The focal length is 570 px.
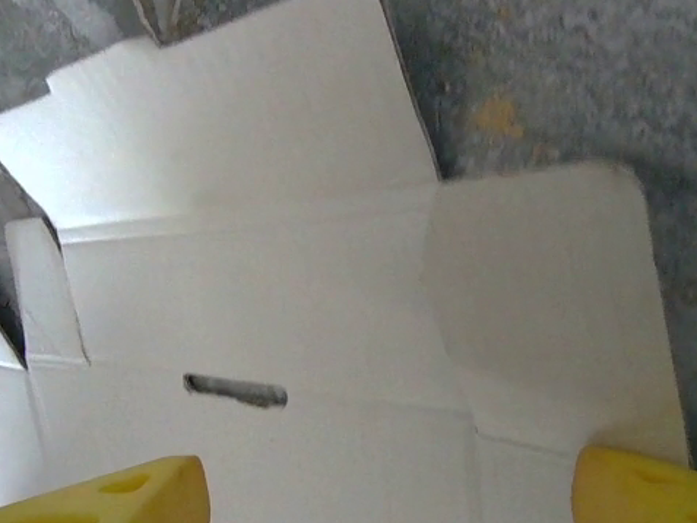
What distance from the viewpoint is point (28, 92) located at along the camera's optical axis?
0.608 feet

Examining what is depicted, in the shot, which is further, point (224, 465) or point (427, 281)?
point (224, 465)

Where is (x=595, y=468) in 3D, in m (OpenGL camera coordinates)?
(0.037, -0.031, -0.083)

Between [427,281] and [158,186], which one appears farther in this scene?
[158,186]

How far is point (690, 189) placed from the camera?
8.3cm

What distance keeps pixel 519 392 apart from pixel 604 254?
0.029 m

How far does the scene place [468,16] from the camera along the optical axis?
0.320 feet

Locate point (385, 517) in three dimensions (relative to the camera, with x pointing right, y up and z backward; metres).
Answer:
(0.008, -0.059, -0.130)

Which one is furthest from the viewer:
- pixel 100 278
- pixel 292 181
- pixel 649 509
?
pixel 100 278

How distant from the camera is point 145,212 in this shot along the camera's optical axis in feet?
0.519

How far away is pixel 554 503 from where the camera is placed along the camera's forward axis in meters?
0.104

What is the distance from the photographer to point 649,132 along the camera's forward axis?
8.4cm

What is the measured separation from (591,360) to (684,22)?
5.3 cm

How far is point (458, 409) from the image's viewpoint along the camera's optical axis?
112 mm

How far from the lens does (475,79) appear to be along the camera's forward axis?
0.325 ft

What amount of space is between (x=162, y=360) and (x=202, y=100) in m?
0.080

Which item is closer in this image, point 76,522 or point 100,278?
point 76,522

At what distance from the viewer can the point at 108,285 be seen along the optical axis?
178 millimetres

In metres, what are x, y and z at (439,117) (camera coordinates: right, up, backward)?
(0.017, 0.027, -0.105)

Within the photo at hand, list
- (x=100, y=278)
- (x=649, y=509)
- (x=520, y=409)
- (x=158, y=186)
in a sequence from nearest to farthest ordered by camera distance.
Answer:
(x=649, y=509), (x=520, y=409), (x=158, y=186), (x=100, y=278)

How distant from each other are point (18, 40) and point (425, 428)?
17.0 cm

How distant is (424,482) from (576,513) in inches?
1.45

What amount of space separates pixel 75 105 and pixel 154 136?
28 mm
